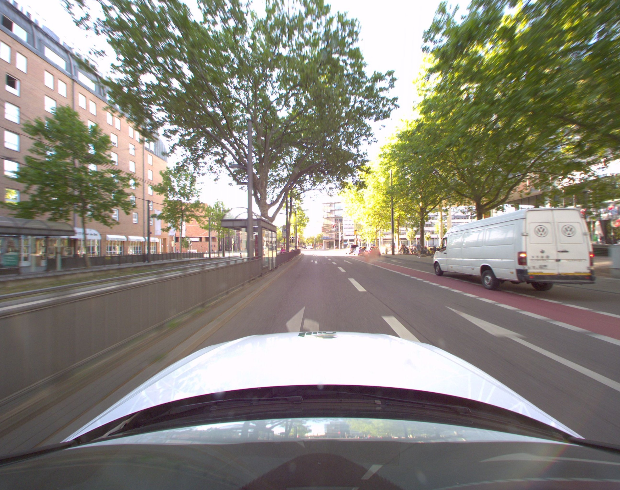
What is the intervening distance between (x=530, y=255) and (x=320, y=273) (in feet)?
29.0

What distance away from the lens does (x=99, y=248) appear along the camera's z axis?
31967 mm

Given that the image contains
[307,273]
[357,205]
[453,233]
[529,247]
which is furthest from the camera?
[357,205]

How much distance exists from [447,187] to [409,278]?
13.0 metres

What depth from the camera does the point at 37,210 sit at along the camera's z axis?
611 inches

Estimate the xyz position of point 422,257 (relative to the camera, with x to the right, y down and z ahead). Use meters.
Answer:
(12.12, 1.55, 25.98)

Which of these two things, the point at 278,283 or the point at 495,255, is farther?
the point at 278,283

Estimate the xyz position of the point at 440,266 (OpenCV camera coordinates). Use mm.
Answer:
(6474, 1174, 11895)

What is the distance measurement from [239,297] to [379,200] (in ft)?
116

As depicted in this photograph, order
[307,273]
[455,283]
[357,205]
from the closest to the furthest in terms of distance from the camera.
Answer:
[455,283], [307,273], [357,205]

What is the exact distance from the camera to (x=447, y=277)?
11318 millimetres

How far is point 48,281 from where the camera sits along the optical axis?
12.1 m

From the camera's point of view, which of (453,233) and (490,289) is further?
(453,233)

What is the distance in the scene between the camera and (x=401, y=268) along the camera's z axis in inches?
630

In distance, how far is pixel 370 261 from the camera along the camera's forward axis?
2334cm

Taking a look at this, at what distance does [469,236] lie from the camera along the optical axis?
9351mm

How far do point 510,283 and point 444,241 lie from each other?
397cm

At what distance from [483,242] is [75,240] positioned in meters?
40.7

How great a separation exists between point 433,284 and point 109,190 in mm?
21853

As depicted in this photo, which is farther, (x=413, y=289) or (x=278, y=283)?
(x=278, y=283)

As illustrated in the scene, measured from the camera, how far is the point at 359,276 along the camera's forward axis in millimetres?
11862

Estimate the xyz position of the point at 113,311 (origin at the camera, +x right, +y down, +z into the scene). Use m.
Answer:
(-2.47, 0.82, 2.85)

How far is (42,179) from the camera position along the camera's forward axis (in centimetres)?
1457
